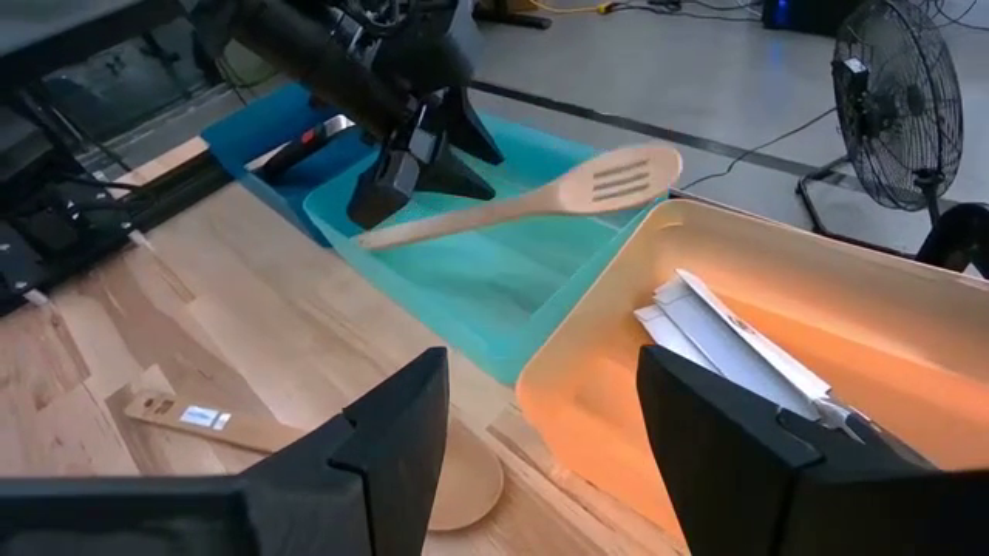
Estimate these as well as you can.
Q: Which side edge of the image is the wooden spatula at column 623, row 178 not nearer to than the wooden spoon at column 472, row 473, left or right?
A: left
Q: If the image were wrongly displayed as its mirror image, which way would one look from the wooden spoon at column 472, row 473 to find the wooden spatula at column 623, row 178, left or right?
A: left
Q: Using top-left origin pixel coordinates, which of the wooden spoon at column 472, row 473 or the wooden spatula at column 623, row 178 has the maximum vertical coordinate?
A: the wooden spoon
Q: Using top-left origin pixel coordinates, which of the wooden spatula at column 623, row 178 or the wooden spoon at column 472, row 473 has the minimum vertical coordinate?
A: the wooden spatula
